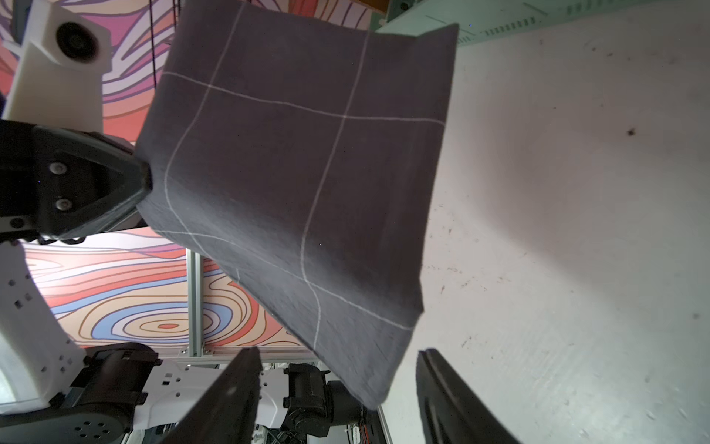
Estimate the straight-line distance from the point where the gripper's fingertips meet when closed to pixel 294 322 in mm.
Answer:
65

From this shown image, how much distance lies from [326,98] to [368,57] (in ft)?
0.092

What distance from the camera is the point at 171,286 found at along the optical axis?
651mm

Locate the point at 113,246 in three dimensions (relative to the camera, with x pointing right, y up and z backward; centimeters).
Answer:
(-53.2, -5.3, -57.5)

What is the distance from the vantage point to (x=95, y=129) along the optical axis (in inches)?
7.47

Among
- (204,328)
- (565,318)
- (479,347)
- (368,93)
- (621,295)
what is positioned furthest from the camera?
(204,328)

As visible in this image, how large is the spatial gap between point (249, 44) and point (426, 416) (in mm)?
182

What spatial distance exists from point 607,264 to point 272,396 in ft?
1.418

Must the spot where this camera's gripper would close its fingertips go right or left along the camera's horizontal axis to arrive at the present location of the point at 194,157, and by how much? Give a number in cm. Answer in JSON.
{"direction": "left", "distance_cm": 8.1}

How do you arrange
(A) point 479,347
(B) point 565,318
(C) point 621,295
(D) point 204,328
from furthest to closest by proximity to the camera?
1. (D) point 204,328
2. (A) point 479,347
3. (B) point 565,318
4. (C) point 621,295

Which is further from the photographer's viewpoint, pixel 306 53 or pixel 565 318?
pixel 565 318

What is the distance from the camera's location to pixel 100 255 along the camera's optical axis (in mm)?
585

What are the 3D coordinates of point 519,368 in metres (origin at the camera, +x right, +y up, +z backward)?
(0.137, -0.106, -0.193)

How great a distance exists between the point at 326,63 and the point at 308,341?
148mm

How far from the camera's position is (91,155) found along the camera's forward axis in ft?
0.531

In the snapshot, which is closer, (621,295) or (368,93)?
(368,93)

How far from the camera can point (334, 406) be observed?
424 millimetres

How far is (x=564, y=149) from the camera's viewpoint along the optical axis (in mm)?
181

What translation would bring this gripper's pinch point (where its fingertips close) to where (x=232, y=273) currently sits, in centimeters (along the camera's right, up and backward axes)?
(-7.5, 1.9, -7.1)

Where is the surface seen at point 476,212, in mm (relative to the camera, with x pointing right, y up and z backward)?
(134, 8, -252)

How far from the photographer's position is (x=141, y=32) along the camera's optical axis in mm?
428

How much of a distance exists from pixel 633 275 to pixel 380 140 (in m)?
0.161

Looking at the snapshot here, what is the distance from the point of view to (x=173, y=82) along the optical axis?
0.138 metres

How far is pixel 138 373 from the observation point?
346mm

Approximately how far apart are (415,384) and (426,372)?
0.903ft

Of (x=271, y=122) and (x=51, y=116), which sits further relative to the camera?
(x=51, y=116)

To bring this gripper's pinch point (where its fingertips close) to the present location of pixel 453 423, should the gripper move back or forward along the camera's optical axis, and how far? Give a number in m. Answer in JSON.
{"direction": "back", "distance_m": 0.028}
